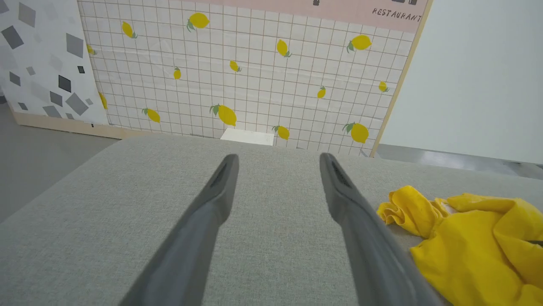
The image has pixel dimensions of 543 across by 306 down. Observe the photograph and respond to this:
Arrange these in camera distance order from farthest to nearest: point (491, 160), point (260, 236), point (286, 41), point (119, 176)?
point (491, 160), point (286, 41), point (119, 176), point (260, 236)

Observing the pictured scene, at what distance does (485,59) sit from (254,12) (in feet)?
3.470

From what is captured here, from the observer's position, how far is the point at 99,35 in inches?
31.48

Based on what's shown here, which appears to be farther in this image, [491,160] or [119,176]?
[491,160]

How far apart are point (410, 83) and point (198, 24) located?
0.971m

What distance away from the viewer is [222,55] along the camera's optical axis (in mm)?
813

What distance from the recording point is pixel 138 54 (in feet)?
2.721

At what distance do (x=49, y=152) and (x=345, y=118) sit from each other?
133.9 cm

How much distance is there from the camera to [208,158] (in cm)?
36.7

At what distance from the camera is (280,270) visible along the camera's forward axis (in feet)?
0.666

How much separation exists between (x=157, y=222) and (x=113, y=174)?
140 mm

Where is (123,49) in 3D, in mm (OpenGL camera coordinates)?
(-585, 381, -824)

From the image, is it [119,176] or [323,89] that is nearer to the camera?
[119,176]

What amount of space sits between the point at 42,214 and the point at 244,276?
26.6 centimetres

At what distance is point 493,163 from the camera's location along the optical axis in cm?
116.2

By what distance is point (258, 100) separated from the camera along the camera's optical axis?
0.893 m

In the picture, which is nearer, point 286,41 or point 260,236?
point 260,236

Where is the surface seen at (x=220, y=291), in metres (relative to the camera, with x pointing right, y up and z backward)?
(-0.043, -0.132, -0.183)

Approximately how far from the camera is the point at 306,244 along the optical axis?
0.754ft

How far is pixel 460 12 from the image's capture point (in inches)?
32.38

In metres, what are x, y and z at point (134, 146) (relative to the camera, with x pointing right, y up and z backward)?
(-0.260, -0.003, -0.399)

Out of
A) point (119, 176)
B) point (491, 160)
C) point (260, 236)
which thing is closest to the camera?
point (260, 236)

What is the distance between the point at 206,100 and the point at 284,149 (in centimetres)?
61.2
